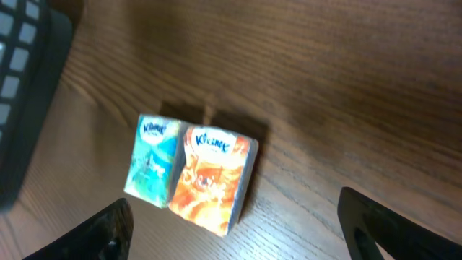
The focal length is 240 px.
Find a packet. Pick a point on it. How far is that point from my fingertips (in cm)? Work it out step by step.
Where the fingertips would meet: at (228, 215), depth ≈ 9.5 cm
Packet: at (220, 152), depth ≈ 16.9 cm
Ahead = object depth - fingertip depth = 16.9 - 9.5 = 7.4 cm
Right of the fingertips ≈ -0.6 cm
Down from the fingertips ≈ -1.8 cm
Total distance = √(ahead² + right² + down²) = √(7.4² + (-0.6)² + (-1.8)²) = 7.6 cm
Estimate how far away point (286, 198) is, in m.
0.175
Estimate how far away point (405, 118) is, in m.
0.148
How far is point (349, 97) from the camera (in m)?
0.163
